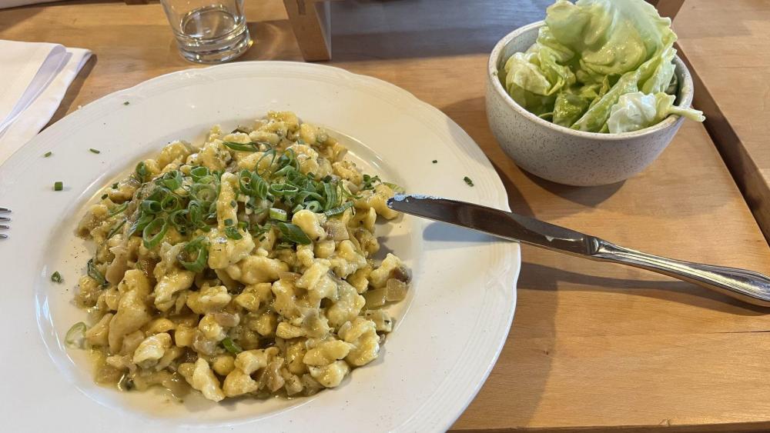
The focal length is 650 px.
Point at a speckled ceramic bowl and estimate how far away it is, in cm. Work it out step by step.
Location: (565, 141)
Opposite edges: (487, 103), (656, 157)
Size in pixels = sqrt((656 - 487)^2 + (157 - 103)^2) = 177 px
Real size: about 10.5 cm
Depth = focal length * real size / size in pixels = 650 * 10.5 / 177 = 38.6 cm
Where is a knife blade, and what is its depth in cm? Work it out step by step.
Location: (497, 223)
Opposite edges: (390, 198), (597, 248)
Size in pixels = sqrt((597 - 390)^2 + (248 - 198)^2) = 213 px
Real size: about 12.0 cm
Depth = focal length * real size / size in pixels = 650 * 12.0 / 213 = 36.6 cm
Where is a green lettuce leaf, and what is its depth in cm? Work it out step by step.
Location: (645, 111)
Opposite edges: (610, 115), (701, 111)
Size in pixels = sqrt((701 - 610)^2 + (115 - 111)^2) = 91 px
Real size: about 5.1 cm
Depth = focal length * real size / size in pixels = 650 * 5.1 / 91 = 36.4 cm
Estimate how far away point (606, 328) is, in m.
0.36
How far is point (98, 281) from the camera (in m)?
0.37
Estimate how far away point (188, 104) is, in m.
0.46
